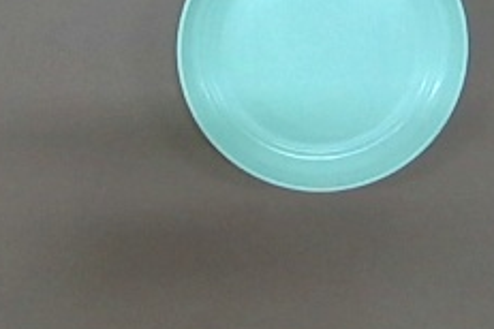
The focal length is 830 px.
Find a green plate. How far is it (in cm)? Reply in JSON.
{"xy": [321, 39], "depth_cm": 58.3}
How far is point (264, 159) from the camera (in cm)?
58.7
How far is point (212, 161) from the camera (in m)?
0.607
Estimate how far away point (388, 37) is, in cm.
58.0
